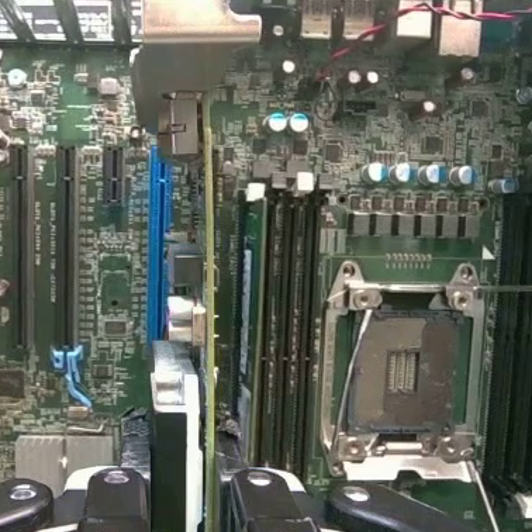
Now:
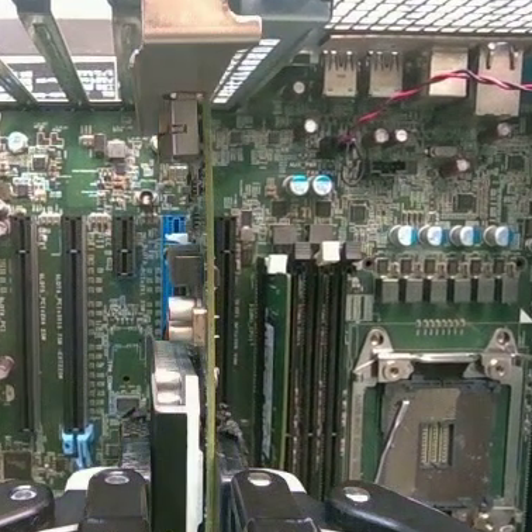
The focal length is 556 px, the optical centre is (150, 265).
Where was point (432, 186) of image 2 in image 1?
[402, 128]
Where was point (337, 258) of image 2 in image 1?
[311, 188]
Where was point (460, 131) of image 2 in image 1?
[429, 77]
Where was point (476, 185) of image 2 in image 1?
[443, 128]
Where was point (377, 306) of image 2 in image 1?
[350, 239]
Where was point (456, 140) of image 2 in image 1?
[425, 85]
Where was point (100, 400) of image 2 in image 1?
[89, 323]
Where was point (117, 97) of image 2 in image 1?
[110, 38]
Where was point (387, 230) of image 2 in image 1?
[360, 168]
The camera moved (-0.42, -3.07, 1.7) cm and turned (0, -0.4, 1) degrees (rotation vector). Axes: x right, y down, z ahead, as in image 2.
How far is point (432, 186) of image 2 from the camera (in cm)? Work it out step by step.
Same point in image 1: (402, 128)
Lens distortion: small
Without the rotation = (402, 128) rotated by (0, 0.4, -1) degrees = (404, 123)
Parallax in y = 123 - 186 = -63 px
Pixels from centre = 123 - 265 = -142 px
Depth = (focal length * move down - pixels from centre * move ahead) / parallax = (556 * (-3.07) - (-142) * 1.7) / (-63) = (-1706.92 - (-241.4)) / (-63) = -1465.52 / (-63) = 23.3 cm
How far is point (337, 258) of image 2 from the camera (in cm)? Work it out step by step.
Same point in image 1: (311, 188)
Lens distortion: small
Without the rotation = (311, 188) rotated by (0, 0.4, -1) degrees = (314, 185)
Parallax in y = 185 - 258 = -73 px
Pixels from centre = 185 - 265 = -80 px
Depth = (focal length * move down - pixels from centre * move ahead) / parallax = (556 * (-3.07) - (-80) * 1.7) / (-73) = (-1706.92 - (-136)) / (-73) = -1570.92 / (-73) = 21.5 cm
